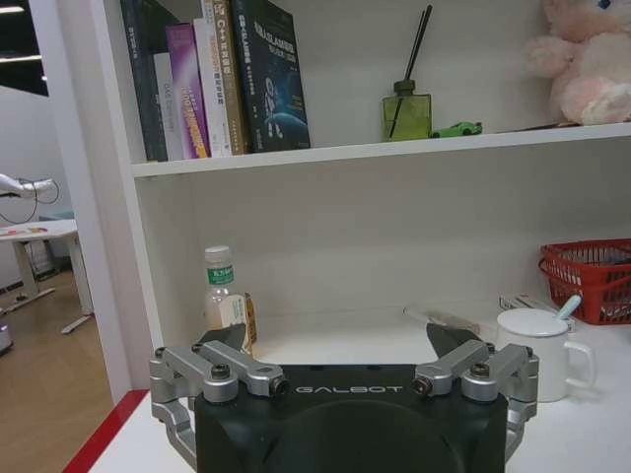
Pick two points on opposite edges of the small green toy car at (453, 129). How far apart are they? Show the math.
True size ≈ 7.7 cm
Opposite edges: (434, 131), (482, 127)
Size in the image = sqrt((482 - 434)^2 + (131 - 127)^2) = 48 px
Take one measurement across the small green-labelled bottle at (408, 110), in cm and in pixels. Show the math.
True size ≈ 9.0 cm
Opposite edges: (383, 110), (431, 110)
Size in the image = 431 - 383 = 48 px
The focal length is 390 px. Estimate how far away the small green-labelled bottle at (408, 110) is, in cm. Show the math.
Distance from the camera = focal length * true size / size in the image = 390 * 9.0 / 48 = 73.1 cm
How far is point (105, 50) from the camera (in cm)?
47.5
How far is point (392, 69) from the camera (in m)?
0.76
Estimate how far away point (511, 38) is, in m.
0.74
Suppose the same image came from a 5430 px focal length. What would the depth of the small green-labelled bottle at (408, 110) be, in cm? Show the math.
Distance from the camera = focal length * true size / size in the image = 5430 * 9.0 / 48 = 1018.1 cm
